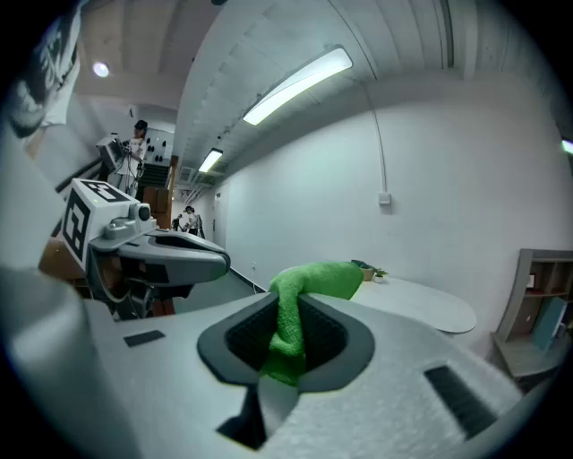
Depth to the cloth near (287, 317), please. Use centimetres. 9.2 cm
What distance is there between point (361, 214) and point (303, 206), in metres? 0.620 m
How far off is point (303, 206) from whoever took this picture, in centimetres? 146.4 cm
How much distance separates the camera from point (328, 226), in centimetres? 125.1 cm
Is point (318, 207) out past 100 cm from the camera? yes
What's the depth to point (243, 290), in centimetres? 201.8 cm
